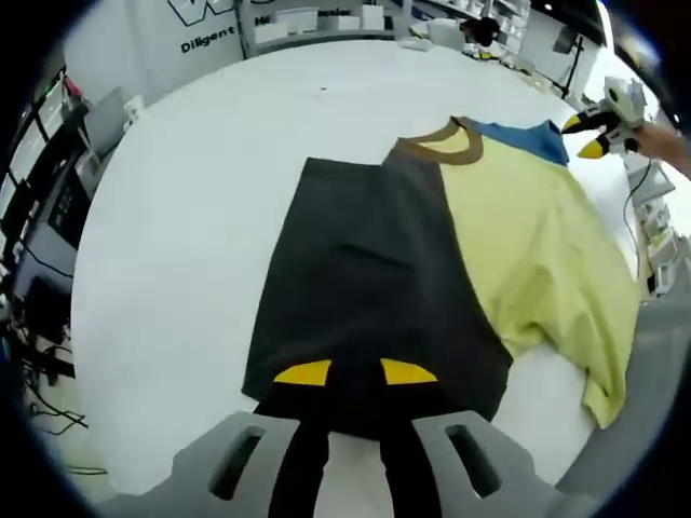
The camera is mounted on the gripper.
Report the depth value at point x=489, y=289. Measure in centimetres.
approx. 14.4 centimetres

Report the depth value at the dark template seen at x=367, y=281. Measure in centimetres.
approx. 14.7 centimetres

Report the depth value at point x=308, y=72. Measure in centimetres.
approx. 35.8 centimetres

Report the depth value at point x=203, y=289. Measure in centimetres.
approx. 14.5 centimetres

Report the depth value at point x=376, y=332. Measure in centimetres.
approx. 13.2 centimetres

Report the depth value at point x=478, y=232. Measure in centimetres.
approx. 16.8 centimetres

